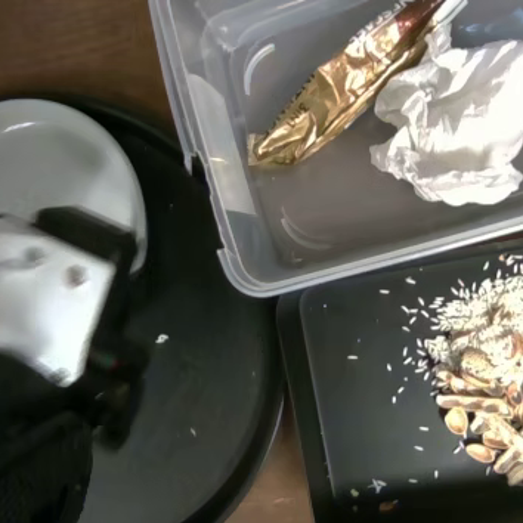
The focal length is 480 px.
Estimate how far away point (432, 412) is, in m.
0.334
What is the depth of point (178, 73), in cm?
24.3
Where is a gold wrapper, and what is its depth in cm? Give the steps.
Location: (383, 52)
Endpoints: (328, 62), (368, 105)
Span in pixels = √((368 - 328)² + (105 - 62)²) = 59 px
True span ≈ 3.8 cm
Depth = focal length × true span / span in pixels = 480 × 3.8 / 59 = 30.9 cm
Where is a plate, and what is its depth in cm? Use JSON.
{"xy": [25, 160], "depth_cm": 35.4}
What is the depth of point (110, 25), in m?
0.352
